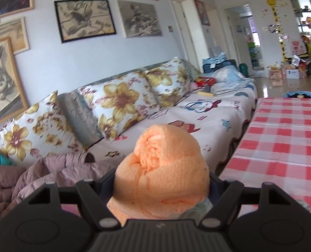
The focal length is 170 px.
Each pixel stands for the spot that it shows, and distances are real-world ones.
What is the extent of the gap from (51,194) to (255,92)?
5.537 ft

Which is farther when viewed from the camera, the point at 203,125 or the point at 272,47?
the point at 272,47

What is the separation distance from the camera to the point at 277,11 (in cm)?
246.4

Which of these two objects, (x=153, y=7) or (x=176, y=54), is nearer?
(x=153, y=7)

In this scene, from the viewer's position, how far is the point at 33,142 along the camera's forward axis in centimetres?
66.2

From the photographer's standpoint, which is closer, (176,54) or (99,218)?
(99,218)

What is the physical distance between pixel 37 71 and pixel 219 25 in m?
3.768

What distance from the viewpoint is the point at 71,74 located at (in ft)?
3.608

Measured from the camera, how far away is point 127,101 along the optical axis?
1.070 m

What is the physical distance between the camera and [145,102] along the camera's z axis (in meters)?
1.159

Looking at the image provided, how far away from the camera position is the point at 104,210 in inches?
2.44

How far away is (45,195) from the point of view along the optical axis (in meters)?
0.070

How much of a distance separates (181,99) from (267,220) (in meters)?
1.478

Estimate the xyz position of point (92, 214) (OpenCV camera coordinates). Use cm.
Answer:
(-2.5, 3.4, 5.9)

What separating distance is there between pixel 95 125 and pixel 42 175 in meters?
0.570

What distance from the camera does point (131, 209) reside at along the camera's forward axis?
102mm

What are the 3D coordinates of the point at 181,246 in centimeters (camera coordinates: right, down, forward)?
(0.8, 3.6, 4.3)
